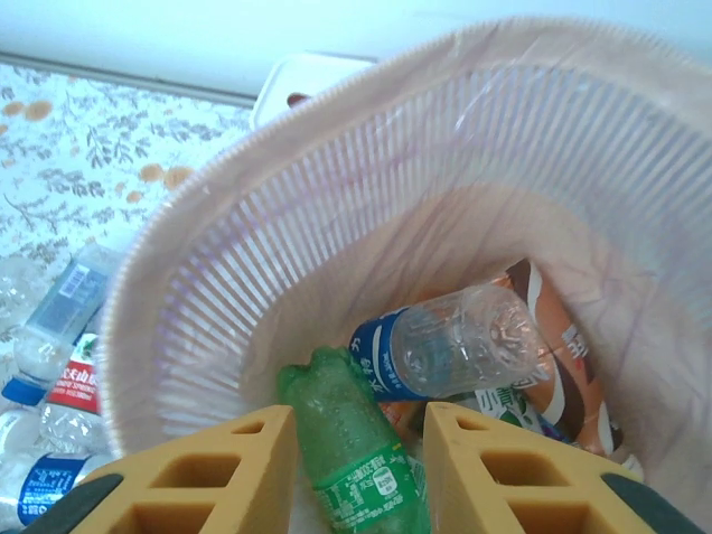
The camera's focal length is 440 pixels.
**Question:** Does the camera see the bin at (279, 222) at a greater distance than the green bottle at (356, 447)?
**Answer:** no

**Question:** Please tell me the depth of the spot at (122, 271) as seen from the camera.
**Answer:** The camera is 14.6 cm from the spot at (122, 271).

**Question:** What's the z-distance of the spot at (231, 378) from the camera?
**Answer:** That's 21.2 cm.

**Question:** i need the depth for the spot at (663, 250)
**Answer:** Somewhere near 22.4 cm.

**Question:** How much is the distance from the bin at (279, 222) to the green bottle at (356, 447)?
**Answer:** Best guess: 12.7 cm.

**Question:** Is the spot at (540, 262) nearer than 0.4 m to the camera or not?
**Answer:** yes

